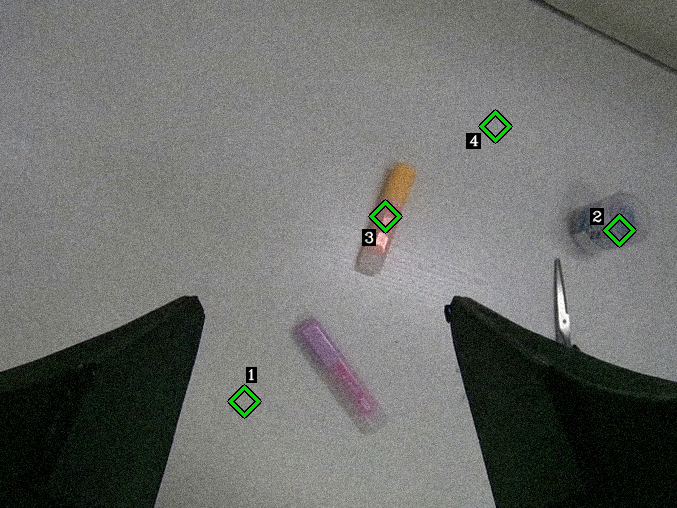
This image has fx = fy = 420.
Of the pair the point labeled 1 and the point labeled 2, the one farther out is the point labeled 2.
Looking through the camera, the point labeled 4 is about 48.2 cm away.
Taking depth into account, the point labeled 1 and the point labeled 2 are 41.8 cm apart.
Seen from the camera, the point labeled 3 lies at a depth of 41.0 cm.
